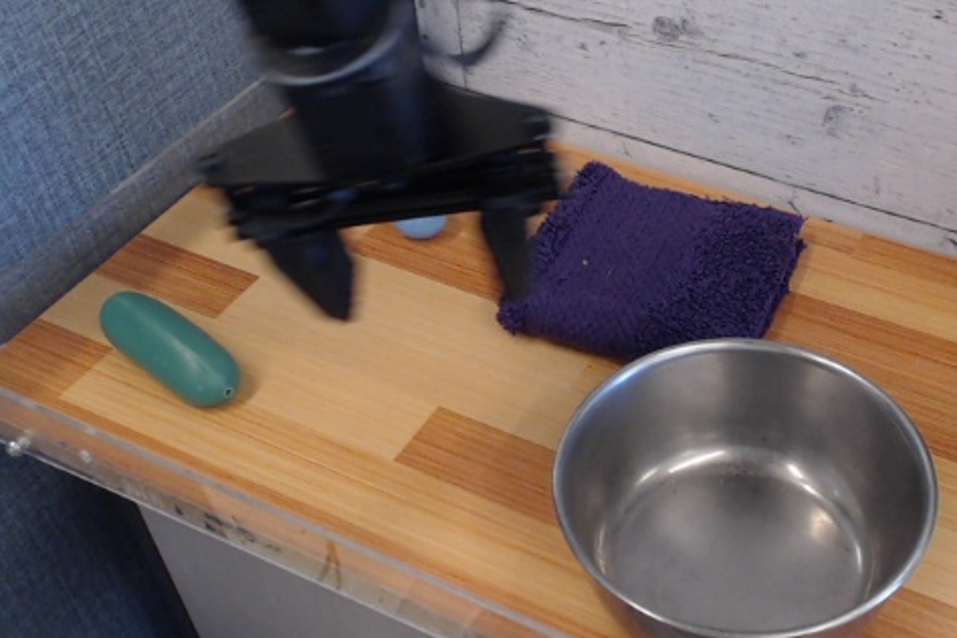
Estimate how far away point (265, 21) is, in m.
0.301
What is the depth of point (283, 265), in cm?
36.8
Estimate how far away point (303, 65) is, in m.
0.301
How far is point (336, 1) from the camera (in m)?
0.291
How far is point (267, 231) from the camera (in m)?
0.356
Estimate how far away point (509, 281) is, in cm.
38.4
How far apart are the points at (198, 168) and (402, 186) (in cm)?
5.7
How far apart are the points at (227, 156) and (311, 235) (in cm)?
3.2
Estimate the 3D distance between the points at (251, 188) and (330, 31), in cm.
7.7
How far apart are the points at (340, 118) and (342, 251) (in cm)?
8.1
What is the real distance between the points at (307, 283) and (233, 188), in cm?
3.7
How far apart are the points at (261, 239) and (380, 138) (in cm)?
5.4
